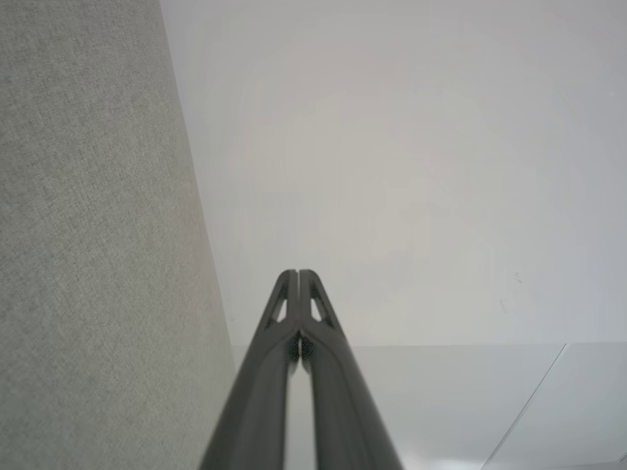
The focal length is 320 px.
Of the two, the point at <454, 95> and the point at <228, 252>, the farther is the point at <228, 252>.
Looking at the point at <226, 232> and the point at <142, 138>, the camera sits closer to the point at <142, 138>.
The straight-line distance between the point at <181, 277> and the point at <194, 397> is 0.135 m.
